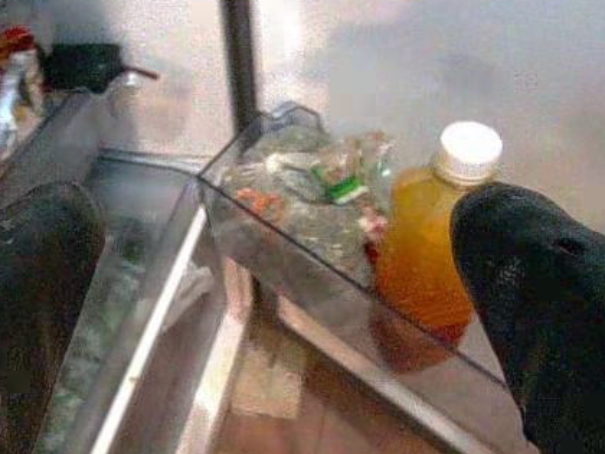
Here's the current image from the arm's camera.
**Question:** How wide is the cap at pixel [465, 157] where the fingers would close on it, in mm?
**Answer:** 26 millimeters

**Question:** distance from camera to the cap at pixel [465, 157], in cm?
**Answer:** 26 centimeters

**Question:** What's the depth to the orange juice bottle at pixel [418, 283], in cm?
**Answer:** 31 centimeters

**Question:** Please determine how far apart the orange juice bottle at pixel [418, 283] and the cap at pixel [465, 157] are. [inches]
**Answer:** 3 inches

